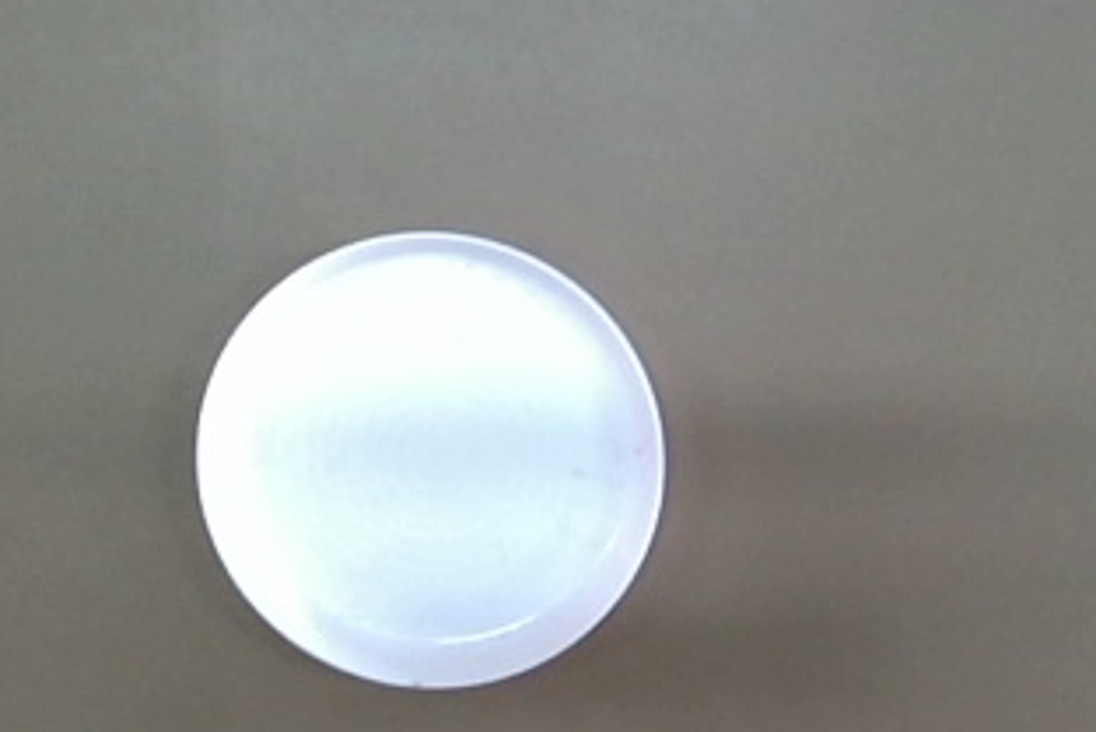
Operator: check: width of the pink plate < 45 cm?
Robot: yes
Operator: Along the viewing direction, how far away is the pink plate in centimetres?
Robot: 55.5
